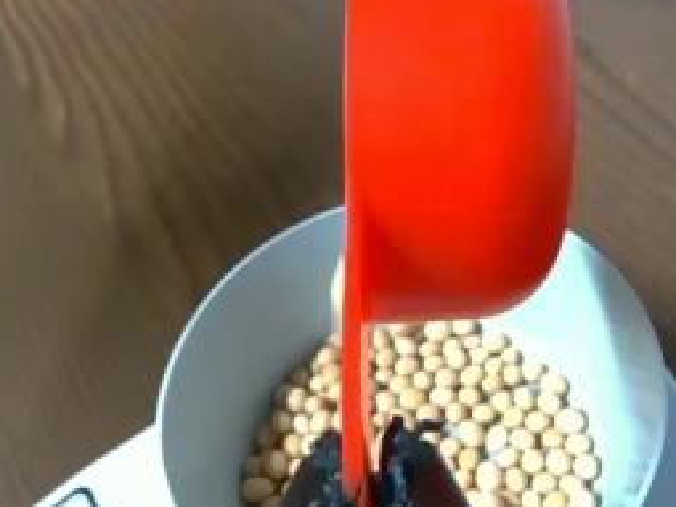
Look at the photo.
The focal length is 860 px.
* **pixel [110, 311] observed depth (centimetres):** 35.4
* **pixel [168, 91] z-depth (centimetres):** 44.5
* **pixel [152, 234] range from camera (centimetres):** 37.9
